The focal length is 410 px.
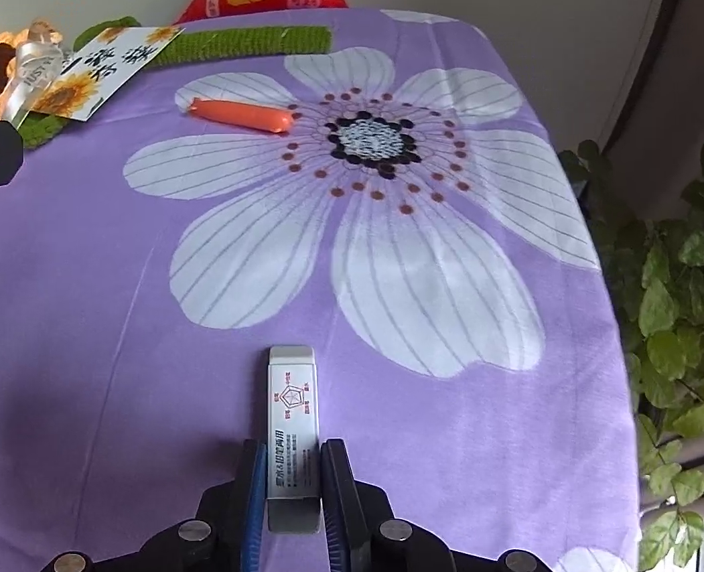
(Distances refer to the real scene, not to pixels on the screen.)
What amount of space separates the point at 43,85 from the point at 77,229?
136 millimetres

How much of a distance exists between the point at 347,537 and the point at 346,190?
15.1 centimetres

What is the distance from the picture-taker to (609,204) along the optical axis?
1.486 feet

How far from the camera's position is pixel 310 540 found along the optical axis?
0.109m

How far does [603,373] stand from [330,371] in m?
0.111

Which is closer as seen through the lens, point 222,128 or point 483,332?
point 483,332

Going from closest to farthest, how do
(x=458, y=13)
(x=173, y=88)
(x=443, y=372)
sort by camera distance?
(x=443, y=372) → (x=173, y=88) → (x=458, y=13)

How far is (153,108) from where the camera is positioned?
0.234 m

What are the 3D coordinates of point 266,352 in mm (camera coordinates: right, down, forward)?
(-30, 24, 144)

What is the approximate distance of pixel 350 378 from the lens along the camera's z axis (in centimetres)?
14.0

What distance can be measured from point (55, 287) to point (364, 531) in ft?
0.570

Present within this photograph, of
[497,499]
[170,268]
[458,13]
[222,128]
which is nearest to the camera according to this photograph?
[497,499]

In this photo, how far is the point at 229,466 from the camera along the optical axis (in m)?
0.121

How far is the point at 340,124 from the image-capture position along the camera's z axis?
0.217 m

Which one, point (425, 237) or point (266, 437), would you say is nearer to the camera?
point (266, 437)

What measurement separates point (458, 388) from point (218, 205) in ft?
0.430

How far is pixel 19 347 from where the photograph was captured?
141 millimetres

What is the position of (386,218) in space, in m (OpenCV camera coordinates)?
(0.015, -0.030, 0.180)

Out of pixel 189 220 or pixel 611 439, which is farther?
pixel 189 220

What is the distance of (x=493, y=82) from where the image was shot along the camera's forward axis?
25.2cm

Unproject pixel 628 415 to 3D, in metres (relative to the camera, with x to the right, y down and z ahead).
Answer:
(0.114, 0.046, 0.134)

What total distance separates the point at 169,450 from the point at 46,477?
2.19 inches

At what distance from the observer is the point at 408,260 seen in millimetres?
167
